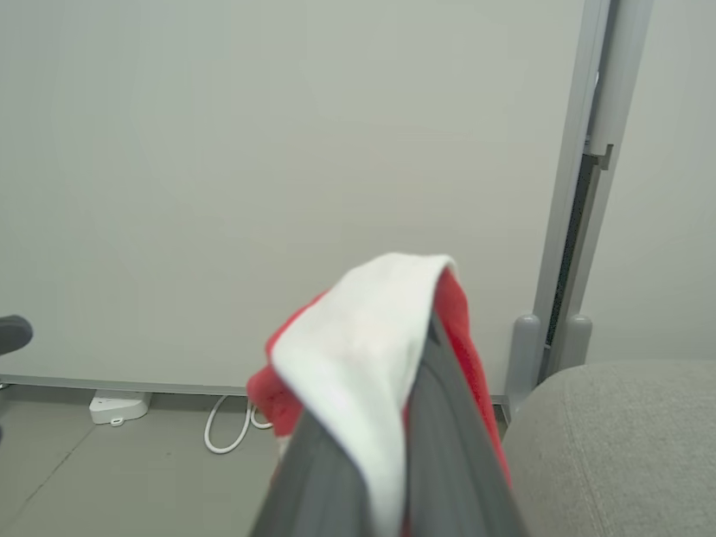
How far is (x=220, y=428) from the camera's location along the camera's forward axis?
0.781 meters

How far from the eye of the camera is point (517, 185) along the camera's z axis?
1.804 ft

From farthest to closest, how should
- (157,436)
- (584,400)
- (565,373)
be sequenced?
1. (157,436)
2. (565,373)
3. (584,400)

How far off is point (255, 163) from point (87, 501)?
1.850 feet

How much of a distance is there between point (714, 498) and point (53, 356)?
916mm

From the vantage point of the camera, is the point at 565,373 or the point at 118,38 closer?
the point at 565,373

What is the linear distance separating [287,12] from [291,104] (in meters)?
0.103

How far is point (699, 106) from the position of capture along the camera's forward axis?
0.477m

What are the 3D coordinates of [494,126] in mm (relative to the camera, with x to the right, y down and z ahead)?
(172, -181, 520)

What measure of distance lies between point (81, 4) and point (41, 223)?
318 mm

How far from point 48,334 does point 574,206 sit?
2.835 ft

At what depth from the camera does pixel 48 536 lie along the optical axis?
1.998 feet

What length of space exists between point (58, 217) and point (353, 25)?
506 mm

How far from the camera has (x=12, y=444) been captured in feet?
2.492

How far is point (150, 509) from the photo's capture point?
25.40 inches

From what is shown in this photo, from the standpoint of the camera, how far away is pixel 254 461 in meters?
0.715

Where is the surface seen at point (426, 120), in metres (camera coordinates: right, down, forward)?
(0.087, -0.188, 0.527)

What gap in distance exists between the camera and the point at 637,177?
20.74 inches

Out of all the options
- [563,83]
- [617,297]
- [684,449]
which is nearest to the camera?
[684,449]

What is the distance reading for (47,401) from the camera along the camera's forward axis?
85.6 centimetres

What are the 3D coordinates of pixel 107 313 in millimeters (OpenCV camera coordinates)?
(-403, 72, 713)

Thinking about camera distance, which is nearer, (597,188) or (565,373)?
(565,373)

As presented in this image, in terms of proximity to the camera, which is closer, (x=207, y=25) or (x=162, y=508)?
(x=207, y=25)
